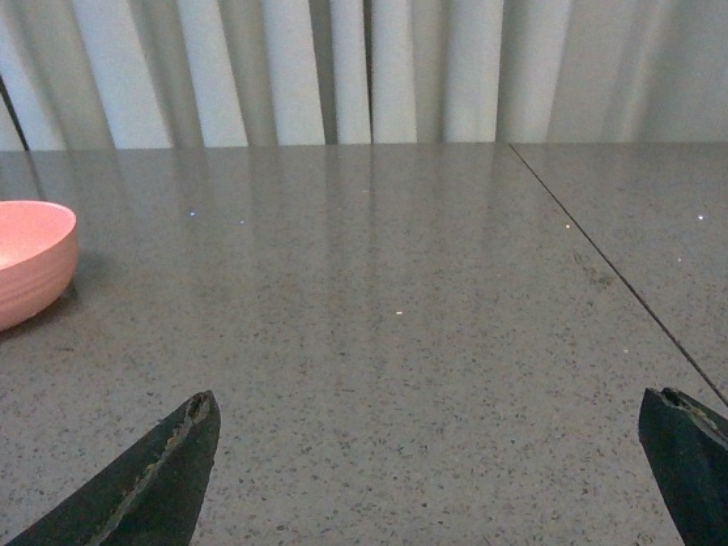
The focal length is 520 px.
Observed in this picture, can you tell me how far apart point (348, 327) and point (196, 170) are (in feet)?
1.267

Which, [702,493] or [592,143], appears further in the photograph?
[592,143]

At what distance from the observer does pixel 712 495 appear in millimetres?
80

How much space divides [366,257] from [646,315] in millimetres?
211

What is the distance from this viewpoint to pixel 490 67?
684 millimetres

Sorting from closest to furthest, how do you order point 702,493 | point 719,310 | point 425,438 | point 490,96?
point 702,493, point 425,438, point 719,310, point 490,96

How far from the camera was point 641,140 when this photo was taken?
29.53 inches

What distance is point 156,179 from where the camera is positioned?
612mm

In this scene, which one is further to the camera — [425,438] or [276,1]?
[276,1]

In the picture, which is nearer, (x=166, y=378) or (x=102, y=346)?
(x=166, y=378)

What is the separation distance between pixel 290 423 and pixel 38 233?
0.268 m

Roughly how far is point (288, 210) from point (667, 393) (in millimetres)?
457

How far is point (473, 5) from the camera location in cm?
64.7

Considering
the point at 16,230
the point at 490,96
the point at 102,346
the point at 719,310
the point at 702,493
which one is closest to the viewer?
the point at 702,493

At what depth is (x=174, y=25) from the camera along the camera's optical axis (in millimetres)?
672

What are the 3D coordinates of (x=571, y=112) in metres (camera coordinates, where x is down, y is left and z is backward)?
(-0.225, -0.292, -0.730)

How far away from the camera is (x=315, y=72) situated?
2.255 ft

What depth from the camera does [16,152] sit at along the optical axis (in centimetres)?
72.0

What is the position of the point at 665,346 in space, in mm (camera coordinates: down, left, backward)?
(46, -189, -320)

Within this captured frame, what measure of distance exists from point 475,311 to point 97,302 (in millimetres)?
270

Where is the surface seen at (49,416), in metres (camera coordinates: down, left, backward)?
(0.077, 0.168, -0.276)

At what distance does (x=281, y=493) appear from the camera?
0.230m

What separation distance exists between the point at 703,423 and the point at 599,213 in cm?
46.6
